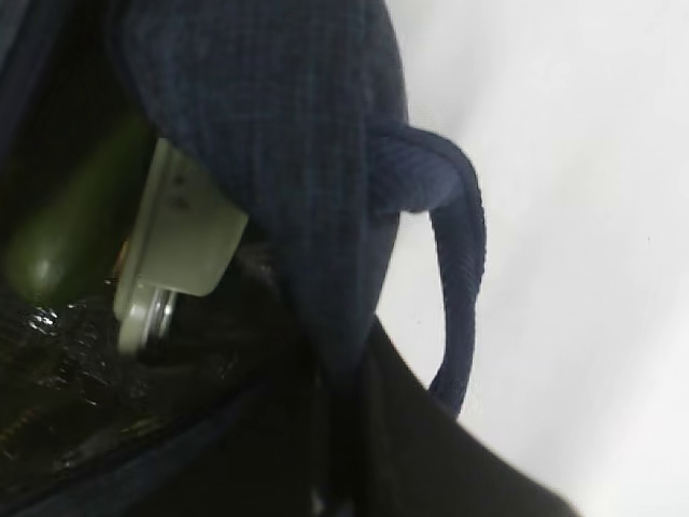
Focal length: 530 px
[request] What's the 3D distance the spot at pixel (543, 321) to the spot at pixel (483, 480) in millimeters? A rough figure will do.
[reply] About 302 mm.
[request] Estimate the camera's range to the spot at pixel (488, 389). Answer in millimeters. A rough figure will do.
[reply] About 339 mm.
[request] What's the depth of the spot at pixel (310, 427) in this frame in millimeters? A rough figure will do.
[reply] About 75 mm.
